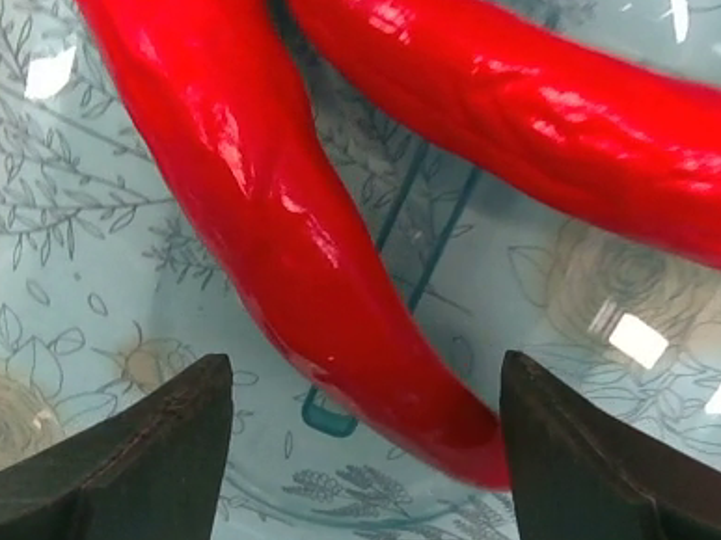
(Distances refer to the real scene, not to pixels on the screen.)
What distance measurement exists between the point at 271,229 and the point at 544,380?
2.09 inches

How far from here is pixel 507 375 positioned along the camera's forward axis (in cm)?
13.7

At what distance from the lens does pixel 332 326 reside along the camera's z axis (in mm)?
129

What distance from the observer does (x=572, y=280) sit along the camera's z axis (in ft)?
0.526

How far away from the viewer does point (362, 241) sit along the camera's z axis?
0.129 metres

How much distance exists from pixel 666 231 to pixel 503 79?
0.117 ft

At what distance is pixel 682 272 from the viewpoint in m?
0.156

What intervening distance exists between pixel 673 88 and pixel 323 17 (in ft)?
0.183

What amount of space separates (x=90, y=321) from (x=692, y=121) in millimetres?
142

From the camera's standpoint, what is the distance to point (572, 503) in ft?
0.307

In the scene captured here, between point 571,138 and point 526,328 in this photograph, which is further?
point 526,328

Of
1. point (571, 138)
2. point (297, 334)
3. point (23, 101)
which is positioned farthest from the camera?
point (23, 101)

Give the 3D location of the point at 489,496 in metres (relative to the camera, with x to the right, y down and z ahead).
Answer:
(0.033, 0.057, 0.185)

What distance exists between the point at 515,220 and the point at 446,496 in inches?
2.98

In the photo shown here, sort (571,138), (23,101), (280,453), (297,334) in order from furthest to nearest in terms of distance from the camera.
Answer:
(280,453) → (23,101) → (297,334) → (571,138)

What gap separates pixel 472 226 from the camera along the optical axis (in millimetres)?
159

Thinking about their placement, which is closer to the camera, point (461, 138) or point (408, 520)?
point (461, 138)

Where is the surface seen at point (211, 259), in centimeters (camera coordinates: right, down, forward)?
(-3.5, -0.2, 17.1)

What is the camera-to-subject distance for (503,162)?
11.7 cm

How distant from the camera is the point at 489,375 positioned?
0.565 ft

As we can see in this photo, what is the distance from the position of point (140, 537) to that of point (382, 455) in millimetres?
101

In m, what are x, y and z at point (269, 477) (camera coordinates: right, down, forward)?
(-0.024, 0.055, 0.192)
